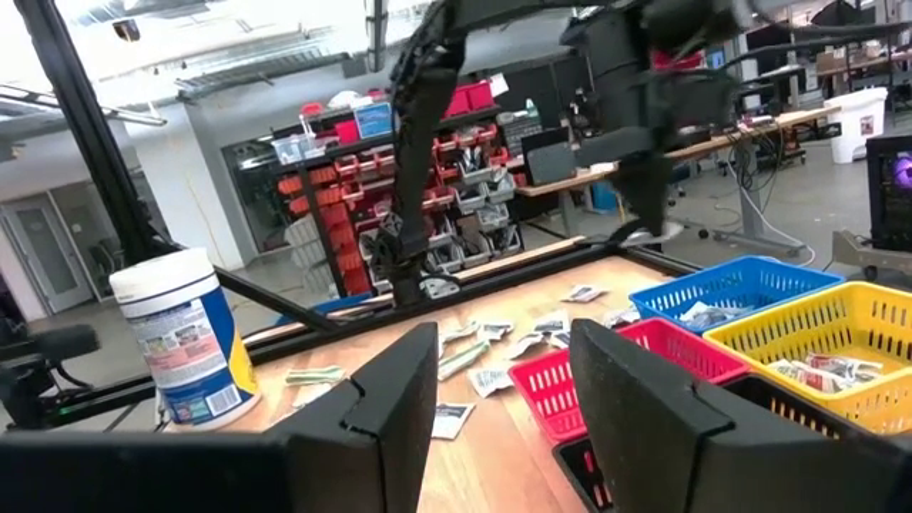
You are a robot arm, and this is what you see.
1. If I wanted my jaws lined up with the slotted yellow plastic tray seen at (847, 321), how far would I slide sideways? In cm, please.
right by 32.2 cm
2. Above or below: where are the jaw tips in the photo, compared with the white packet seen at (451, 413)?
above
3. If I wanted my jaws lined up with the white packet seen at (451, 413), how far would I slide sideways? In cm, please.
left by 1.8 cm
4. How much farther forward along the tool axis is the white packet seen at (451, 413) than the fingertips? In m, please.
0.278 m
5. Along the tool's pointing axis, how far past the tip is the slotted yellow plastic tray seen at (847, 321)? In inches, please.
9.9 in
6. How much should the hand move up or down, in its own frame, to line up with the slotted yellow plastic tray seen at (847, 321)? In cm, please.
down by 13.1 cm
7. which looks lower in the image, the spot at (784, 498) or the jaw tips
the spot at (784, 498)
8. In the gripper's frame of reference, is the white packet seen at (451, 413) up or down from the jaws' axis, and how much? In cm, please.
down by 24.8 cm
